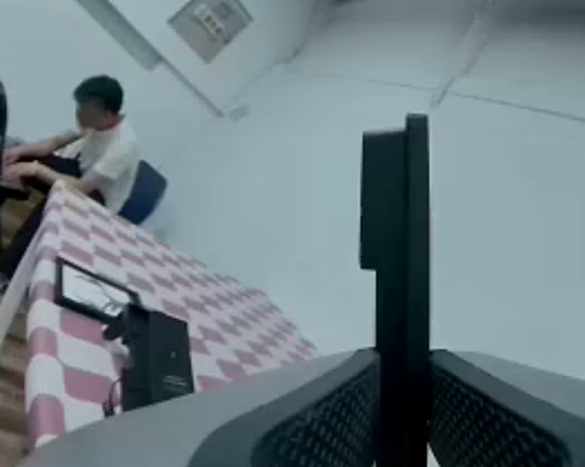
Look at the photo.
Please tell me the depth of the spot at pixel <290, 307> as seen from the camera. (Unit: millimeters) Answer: Looks like 1532 millimeters.
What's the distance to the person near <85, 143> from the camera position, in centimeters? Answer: About 171.8 centimeters.
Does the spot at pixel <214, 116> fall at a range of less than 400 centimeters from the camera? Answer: yes
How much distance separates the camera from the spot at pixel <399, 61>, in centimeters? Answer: Roughly 185.2 centimeters.
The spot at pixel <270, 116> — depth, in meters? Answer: That's 2.445 meters.
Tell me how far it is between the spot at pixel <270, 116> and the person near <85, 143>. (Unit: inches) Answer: Just about 49.0 inches.
